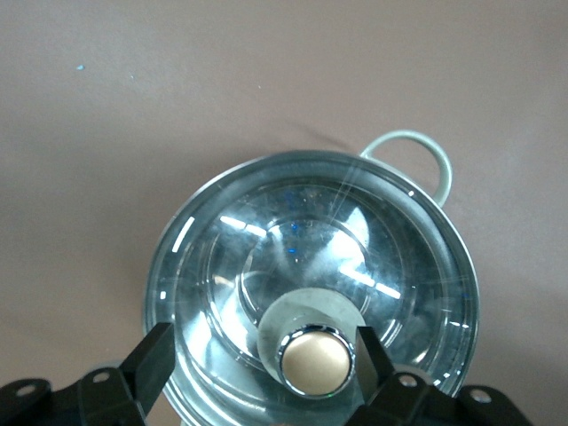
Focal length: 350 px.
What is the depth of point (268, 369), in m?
0.207
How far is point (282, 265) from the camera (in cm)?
32.7
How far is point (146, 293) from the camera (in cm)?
24.1
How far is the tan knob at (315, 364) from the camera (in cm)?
20.2
